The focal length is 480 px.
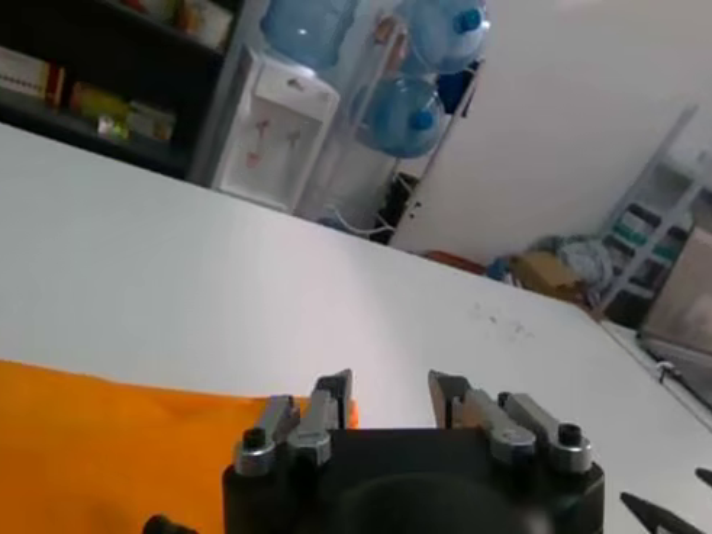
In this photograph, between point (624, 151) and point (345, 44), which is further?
point (624, 151)

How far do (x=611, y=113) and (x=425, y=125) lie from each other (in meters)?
1.222

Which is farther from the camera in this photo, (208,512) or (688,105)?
(688,105)

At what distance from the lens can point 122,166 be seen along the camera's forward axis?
59.0cm

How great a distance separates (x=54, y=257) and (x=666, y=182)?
282.4cm

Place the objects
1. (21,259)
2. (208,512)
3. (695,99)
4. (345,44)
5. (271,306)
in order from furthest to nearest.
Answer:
1. (695,99)
2. (345,44)
3. (271,306)
4. (21,259)
5. (208,512)

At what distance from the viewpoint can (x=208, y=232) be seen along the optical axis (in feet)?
1.790

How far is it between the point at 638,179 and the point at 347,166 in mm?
1572

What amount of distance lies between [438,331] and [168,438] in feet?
1.214

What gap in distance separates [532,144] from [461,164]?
0.355 meters

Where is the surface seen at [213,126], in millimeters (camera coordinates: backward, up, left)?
(-1711, 493, 502)

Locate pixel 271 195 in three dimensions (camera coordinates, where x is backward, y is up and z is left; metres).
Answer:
(-1.643, 0.243, 0.286)

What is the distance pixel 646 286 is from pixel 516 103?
131.2cm

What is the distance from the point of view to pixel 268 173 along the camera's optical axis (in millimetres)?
1606

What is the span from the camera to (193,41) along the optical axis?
1410 mm

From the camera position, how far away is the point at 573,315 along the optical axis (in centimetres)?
90.1

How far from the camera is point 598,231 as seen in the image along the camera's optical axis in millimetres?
2588

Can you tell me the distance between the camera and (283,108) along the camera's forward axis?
4.875 feet

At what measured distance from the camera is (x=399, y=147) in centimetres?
161.2

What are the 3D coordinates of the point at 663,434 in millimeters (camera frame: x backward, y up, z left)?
(-627, -227, -416)

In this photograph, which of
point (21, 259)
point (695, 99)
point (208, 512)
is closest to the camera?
point (208, 512)

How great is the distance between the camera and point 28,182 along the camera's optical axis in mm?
473

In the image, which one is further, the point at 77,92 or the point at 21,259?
the point at 77,92
